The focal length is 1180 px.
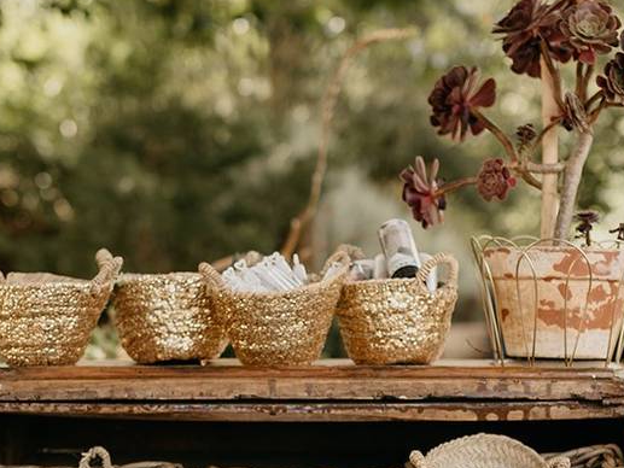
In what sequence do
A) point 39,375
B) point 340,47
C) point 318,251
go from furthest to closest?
1. point 340,47
2. point 318,251
3. point 39,375

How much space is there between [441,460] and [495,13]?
370 inches

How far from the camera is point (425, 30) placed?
11.1 m

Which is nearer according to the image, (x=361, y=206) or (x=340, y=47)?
(x=361, y=206)

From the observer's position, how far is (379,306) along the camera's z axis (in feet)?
6.70

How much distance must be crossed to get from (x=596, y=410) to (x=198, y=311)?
2.29ft

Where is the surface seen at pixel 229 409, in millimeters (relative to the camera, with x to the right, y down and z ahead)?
(-136, 292, 1958)

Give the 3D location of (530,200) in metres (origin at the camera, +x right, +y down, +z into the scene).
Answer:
(2.13, -0.32, 11.84)

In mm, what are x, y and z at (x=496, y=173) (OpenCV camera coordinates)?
(326, -108, 2137)

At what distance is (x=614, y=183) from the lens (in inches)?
482

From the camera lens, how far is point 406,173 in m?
2.21

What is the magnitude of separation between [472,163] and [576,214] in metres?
9.23

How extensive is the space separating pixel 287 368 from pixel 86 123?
9.43 metres

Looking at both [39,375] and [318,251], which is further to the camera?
[318,251]

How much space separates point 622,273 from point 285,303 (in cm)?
58

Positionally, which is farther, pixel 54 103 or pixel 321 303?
pixel 54 103

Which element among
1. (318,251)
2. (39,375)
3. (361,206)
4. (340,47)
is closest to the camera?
(39,375)

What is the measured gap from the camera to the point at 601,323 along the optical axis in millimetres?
2081

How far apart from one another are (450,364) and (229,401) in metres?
0.43

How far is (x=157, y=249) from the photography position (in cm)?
910

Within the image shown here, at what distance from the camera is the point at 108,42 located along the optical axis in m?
11.7

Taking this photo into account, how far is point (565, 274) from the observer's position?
81.2 inches

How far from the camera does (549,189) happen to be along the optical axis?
2.24m
